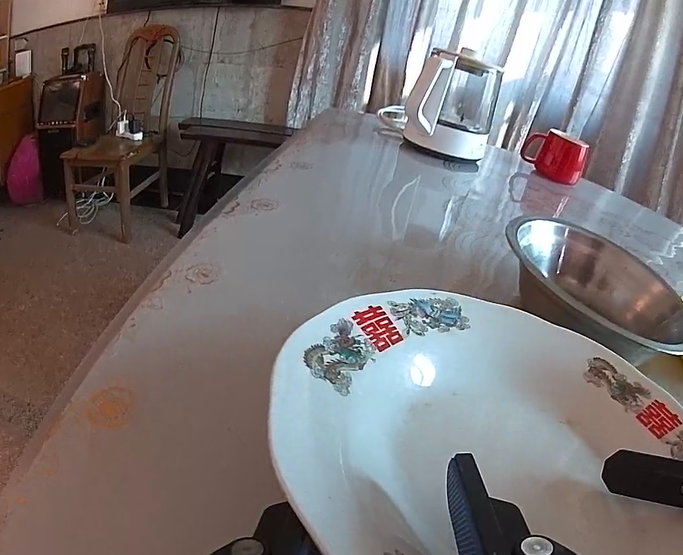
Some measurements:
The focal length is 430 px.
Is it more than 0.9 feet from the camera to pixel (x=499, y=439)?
No

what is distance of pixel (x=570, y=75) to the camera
5.0 feet

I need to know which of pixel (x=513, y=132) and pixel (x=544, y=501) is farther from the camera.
Pixel (x=513, y=132)

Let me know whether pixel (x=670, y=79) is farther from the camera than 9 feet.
No

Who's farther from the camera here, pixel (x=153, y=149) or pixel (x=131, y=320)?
Pixel (x=153, y=149)

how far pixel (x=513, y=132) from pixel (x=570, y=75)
1.3 feet

